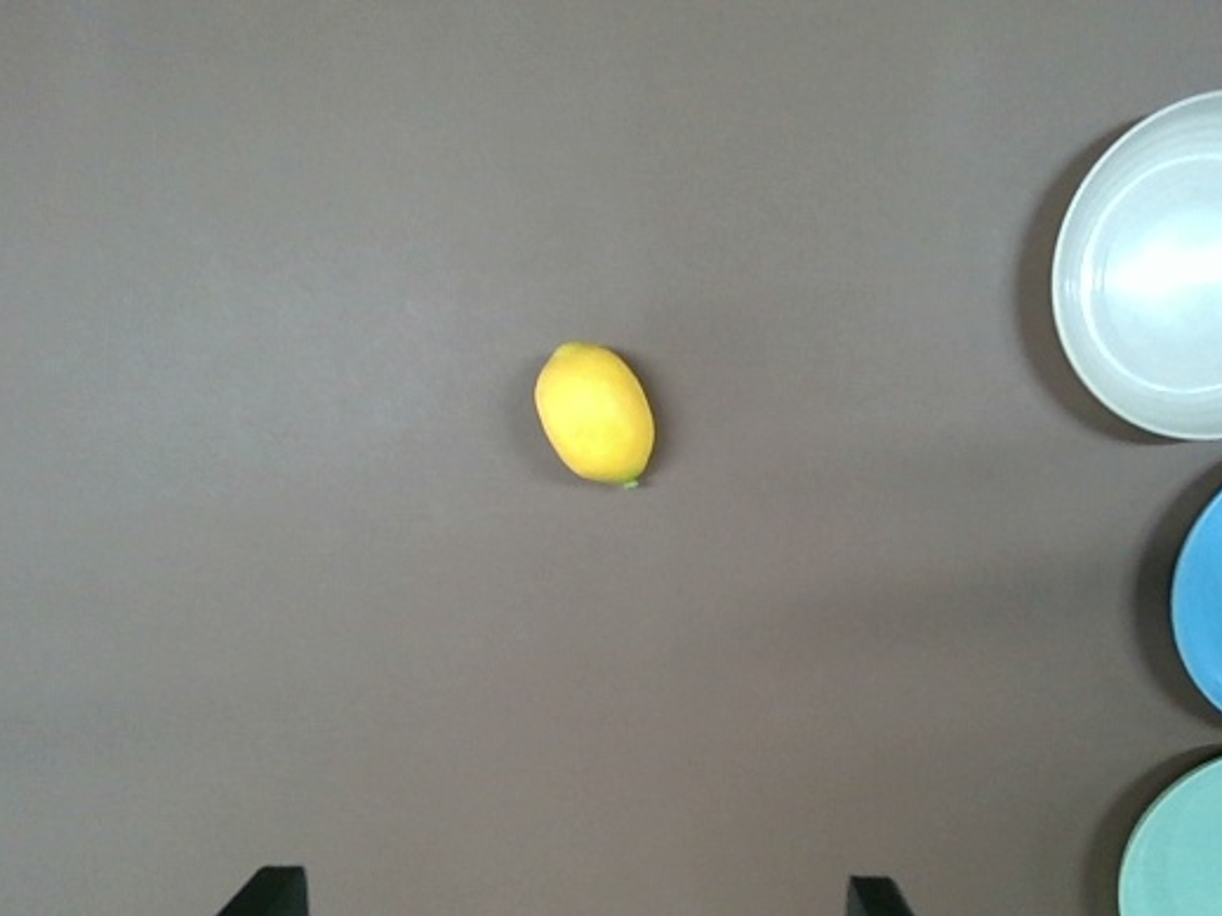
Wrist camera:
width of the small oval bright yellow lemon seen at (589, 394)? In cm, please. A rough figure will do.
approximately 6 cm

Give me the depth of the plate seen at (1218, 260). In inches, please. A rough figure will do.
approximately 22 in

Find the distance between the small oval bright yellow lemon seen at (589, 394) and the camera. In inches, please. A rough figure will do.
approximately 20 in

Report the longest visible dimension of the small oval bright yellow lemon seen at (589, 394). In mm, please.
approximately 88 mm

